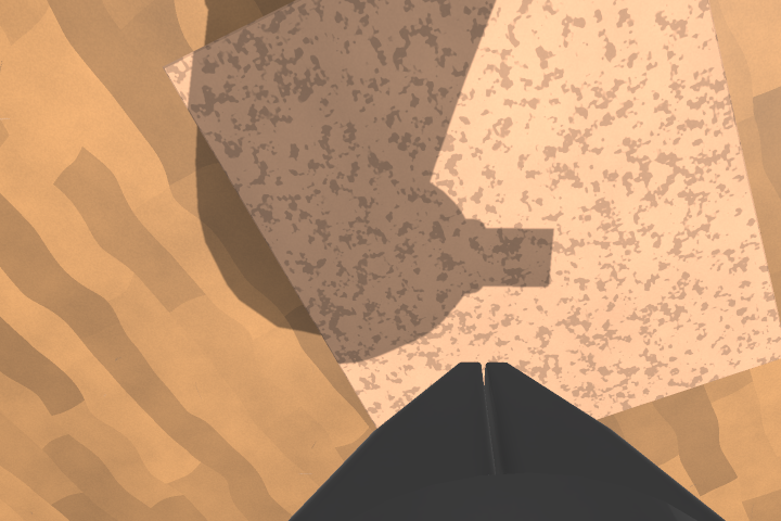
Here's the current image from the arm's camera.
### Estimate the left/right move needed to align the gripper with the box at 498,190. Use a full sentence.
The horizontal offset in the image from the tool tip to the box is 0.5 in right.

### Need the left-right offset of the spot at 132,465 wrt the fingertips. Use a full sentence.
The off-center distance of the spot at 132,465 from the gripper centerline is 6.3 in left.

### Measured only along the gripper's pointing direction, how far away from the fingertips is the spot at 341,429? Use a full sentence.
Counting only the direction the gripper points, the spot at 341,429 is ahead of the jaw tips by 4.6 in.

### Is the spot at 341,429 right of the gripper or left of it? Tell me briefly.
Measured against the claw, the spot at 341,429 lies left.

### Give me the in-plane correction for aiming the gripper at the spot at 663,210. Use a full sentence.
The horizontal and vertical correction to target the spot at 663,210 is 2.8 in right and 0.3 in up.

### How far forward, along the gripper's axis, is the box from the tips of the jaws? Use a full sentence.
In the pointing direction, the distance still to close between the jaws and the box is 3.7 in.

